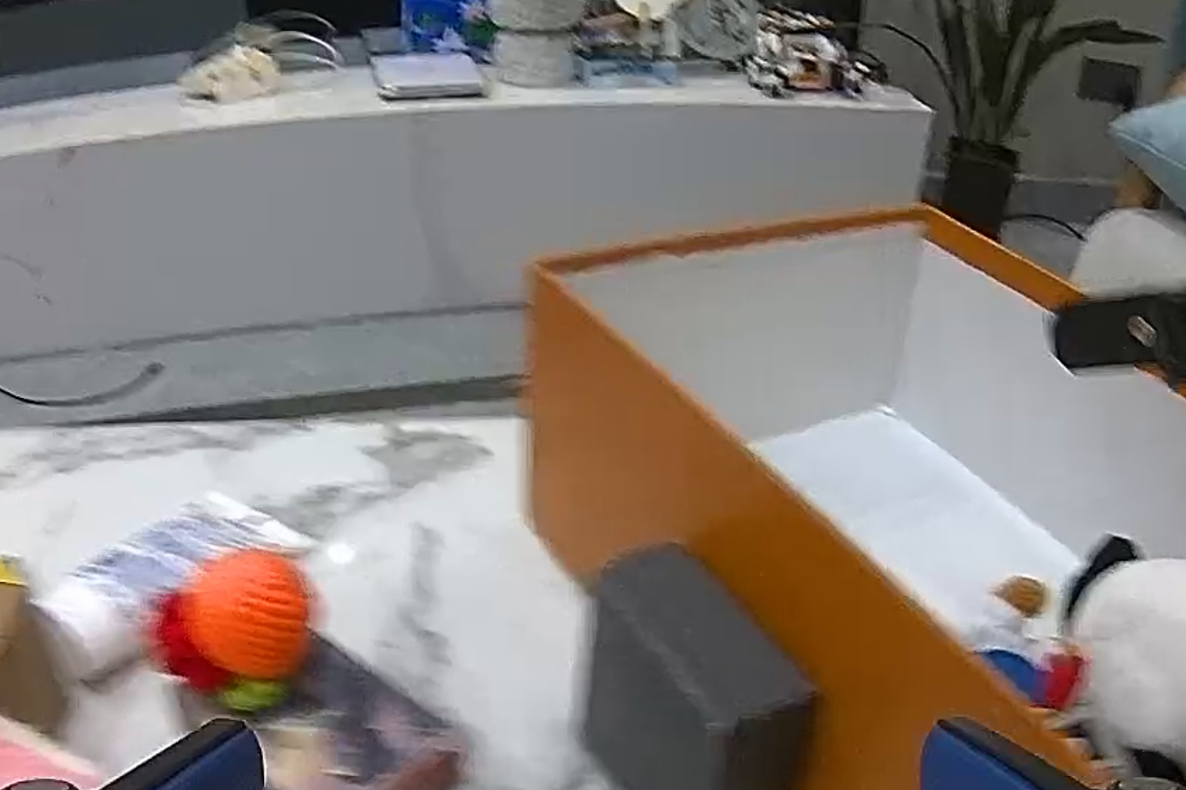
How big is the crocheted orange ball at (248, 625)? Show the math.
Actual span ≈ 4.1 cm
Endpoints: (248, 550), (248, 679)
Span in the image = 679 - 550 = 129 px
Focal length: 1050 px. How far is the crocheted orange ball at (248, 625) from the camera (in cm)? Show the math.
Distance = focal length × actual span / span in the image = 1050 × 4.1 / 129 = 33.4 cm
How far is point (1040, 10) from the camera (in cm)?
145.2
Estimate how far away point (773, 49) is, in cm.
148.6
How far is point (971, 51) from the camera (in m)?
1.577
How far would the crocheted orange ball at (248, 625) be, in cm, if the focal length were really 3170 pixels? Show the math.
Distance = focal length × actual span / span in the image = 3170 × 4.1 / 129 = 100.8 cm
